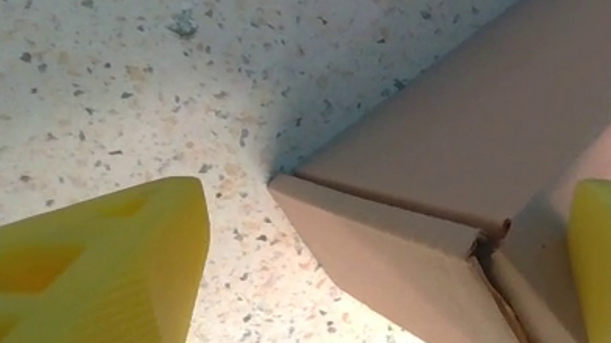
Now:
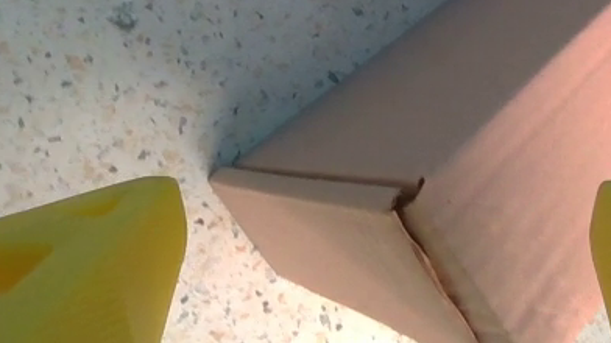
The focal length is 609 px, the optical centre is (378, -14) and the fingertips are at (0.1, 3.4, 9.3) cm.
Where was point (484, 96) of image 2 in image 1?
[577, 127]
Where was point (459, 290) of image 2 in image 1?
out of view
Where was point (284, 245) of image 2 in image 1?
[348, 264]
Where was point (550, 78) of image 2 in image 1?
out of view
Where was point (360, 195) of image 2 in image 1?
[435, 231]
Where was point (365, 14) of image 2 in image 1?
[433, 18]
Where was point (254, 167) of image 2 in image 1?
[314, 178]
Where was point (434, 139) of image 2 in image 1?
[520, 177]
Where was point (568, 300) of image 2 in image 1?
out of view
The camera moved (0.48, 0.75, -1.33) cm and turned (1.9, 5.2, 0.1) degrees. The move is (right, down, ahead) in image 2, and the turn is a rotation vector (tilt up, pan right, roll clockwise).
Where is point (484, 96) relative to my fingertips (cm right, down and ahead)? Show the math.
In image 1: (577, 127)
Lens distortion: small
With the camera's turn undone = (577, 127) rotated by (-1.9, -5.2, -0.1) degrees = (519, 144)
Shift in y = 144 - 96 = 48 px
Pixels from centre = 144 - (-14) = 158 px
Depth = (focal length · move down - pixels from centre · move ahead) / shift = (609 · 0.75 - 158 · (-1.33)) / 48 = (456.75 - (-210.14)) / 48 = 666.89 / 48 = 13.9 cm
Right of the camera = (x - centre x) · depth / focal length = (484 - 378) · 13.9 / 609 = 2.4 cm
Down from the camera = (y - centre y) · depth / focal length = (96 - (-14)) · 13.9 / 609 = 2.5 cm
From the fingertips = (right, down, depth) - fingertips = (2.4, 2.5, 13.9) - (0.1, 3.4, 9.3) = (2.3, -0.9, 4.6) cm
Between the fingers? no
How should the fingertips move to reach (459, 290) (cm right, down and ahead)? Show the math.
In image 1: out of view, so can't triangulate
Depth by eye ≈ 11.1 cm
Right of the camera = (x - centre x) · depth / focal length = (459 - 378) · 11.1 / 609 = 1.5 cm
Down from the camera = (y - centre y) · depth / focal length = (290 - (-14)) · 11.1 / 609 = 5.5 cm
From the fingertips = (right, down, depth) - fingertips = (1.5, 5.5, 11.1) - (0.1, 3.4, 9.3) = (1.4, 2.1, 1.8) cm
Between the fingers? no
